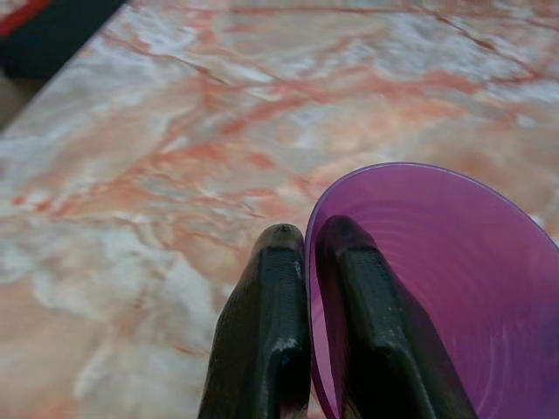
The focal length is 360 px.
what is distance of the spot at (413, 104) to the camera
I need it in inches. 14.9 in
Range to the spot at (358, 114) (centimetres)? 36.4 cm
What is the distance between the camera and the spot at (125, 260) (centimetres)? 24.4 cm
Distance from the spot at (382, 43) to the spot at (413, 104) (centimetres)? 15.2 cm
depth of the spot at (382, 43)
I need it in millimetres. 479 mm
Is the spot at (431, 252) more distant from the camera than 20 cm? no
